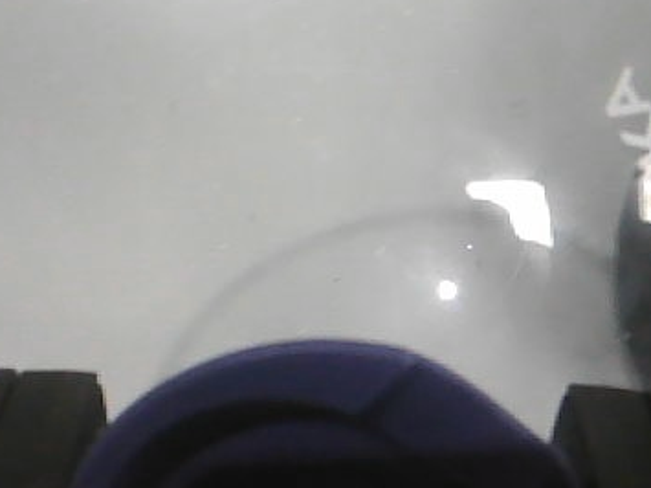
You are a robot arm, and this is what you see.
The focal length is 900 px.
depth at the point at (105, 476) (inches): 3.6
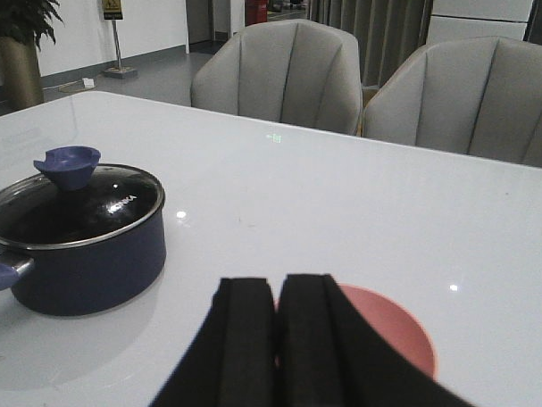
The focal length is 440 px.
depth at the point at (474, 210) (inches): 25.1
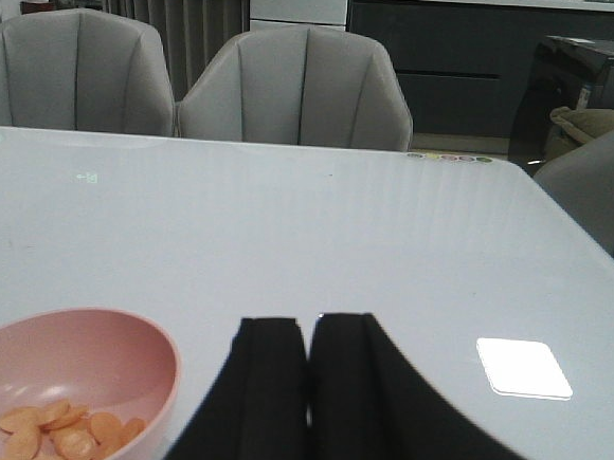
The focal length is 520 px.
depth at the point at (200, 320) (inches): 16.8
